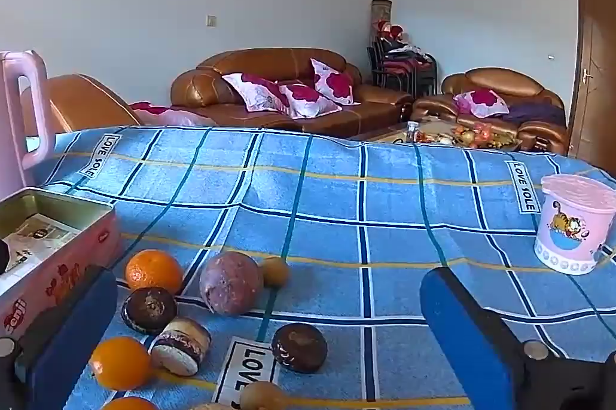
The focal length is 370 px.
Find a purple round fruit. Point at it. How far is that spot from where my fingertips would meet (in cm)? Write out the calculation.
Where the fingertips would meet: at (270, 263), depth ≈ 12.9 cm
Purple round fruit: at (231, 278), depth ≈ 25.2 cm
Ahead = object depth − fingertip depth = 25.2 − 12.9 = 12.3 cm
Right of the fingertips ≈ -2.7 cm
Down from the fingertips ≈ 4.6 cm
Distance = √(ahead² + right² + down²) = √(12.3² + (-2.7)² + 4.6²) = 13.4 cm
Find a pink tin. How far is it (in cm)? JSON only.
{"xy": [580, 208], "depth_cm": 26.0}
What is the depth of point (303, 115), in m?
2.596
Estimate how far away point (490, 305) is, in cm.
25.0
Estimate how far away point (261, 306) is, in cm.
28.1
